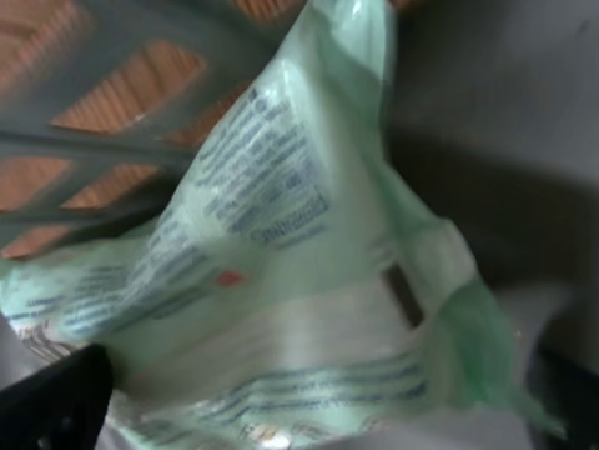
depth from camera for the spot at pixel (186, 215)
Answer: Roughly 78 millimeters from the viewpoint.
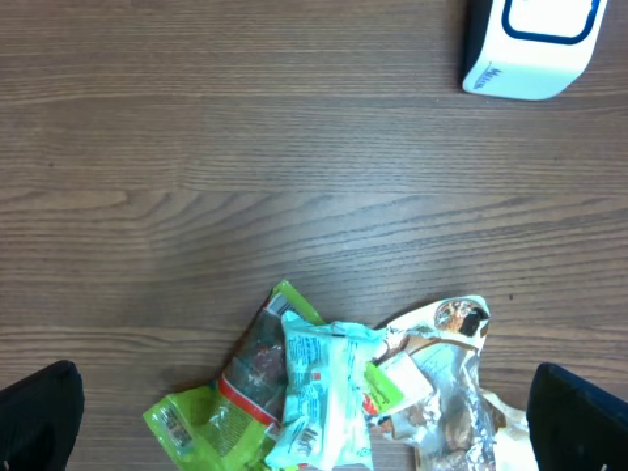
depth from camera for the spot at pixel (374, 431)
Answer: Roughly 383 millimeters from the viewpoint.
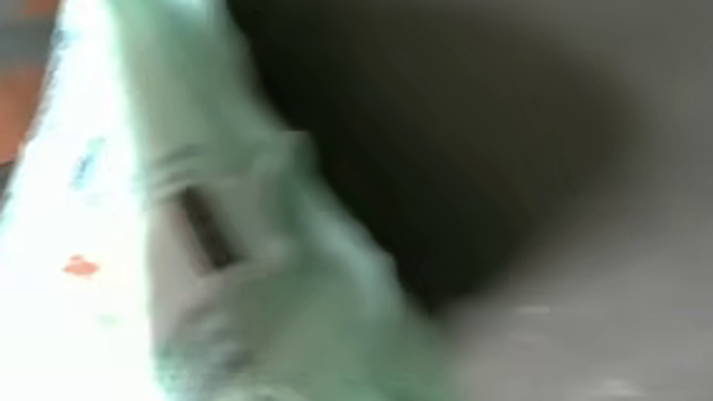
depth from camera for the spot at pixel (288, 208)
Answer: Roughly 112 millimeters from the viewpoint.
